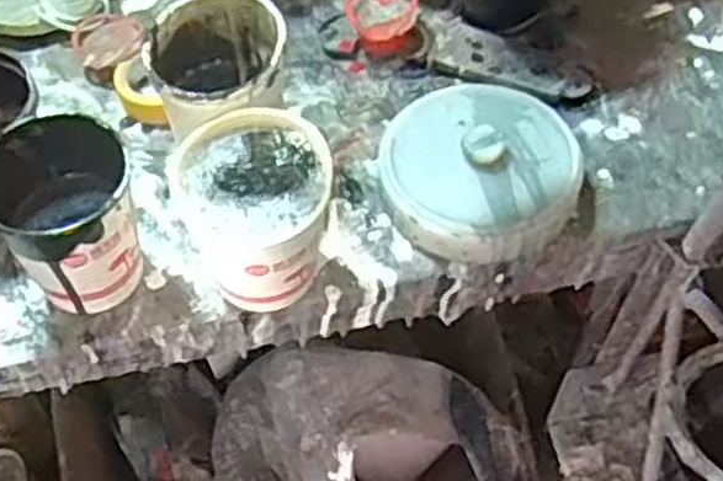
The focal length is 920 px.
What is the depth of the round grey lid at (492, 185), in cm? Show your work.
Edge pixels: (377, 174), (584, 174)
True span ≈ 10.5 cm
Span in pixels = 584 − 377 = 207 px
Distance from the camera = focal length × true span / span in pixels = 920 × 10.5 / 207 = 46.7 cm
